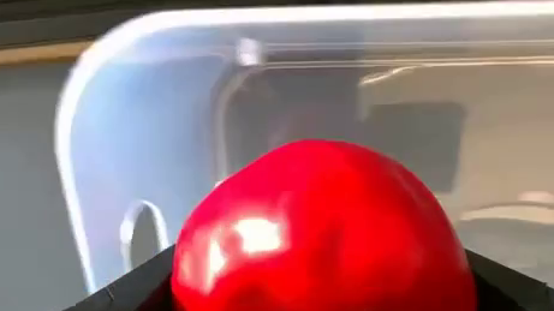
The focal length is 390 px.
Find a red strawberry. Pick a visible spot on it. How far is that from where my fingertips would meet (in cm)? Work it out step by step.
Where the fingertips would meet: pixel (323, 263), depth ~ 10.9 cm
Red strawberry: pixel (323, 268), depth ~ 6.6 cm
Forward = object depth - fingertip depth = 6.6 - 10.9 = -4.3 cm
Right of the fingertips ~ -0.4 cm
Down from the fingertips ~ -0.7 cm
Total distance = sqrt(forward**2 + right**2 + down**2) = sqrt((-4.3)**2 + (-0.4)**2 + (-0.7)**2) = 4.4 cm
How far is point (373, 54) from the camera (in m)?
0.130
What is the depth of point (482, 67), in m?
0.135
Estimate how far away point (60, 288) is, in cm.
18.3
